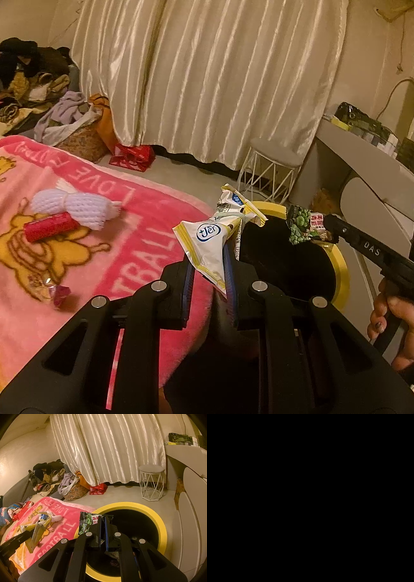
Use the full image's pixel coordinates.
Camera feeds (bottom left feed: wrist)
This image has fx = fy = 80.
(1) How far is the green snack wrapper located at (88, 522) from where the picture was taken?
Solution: Somewhere near 14.2 cm.
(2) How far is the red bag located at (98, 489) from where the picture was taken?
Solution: Somewhere near 154.2 cm.
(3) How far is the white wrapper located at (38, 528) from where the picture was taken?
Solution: Somewhere near 12.7 cm.
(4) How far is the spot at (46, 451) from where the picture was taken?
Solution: Somewhere near 185.0 cm.
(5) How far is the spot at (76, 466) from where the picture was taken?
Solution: Somewhere near 164.8 cm.
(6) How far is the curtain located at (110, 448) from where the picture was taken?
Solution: Somewhere near 110.0 cm.
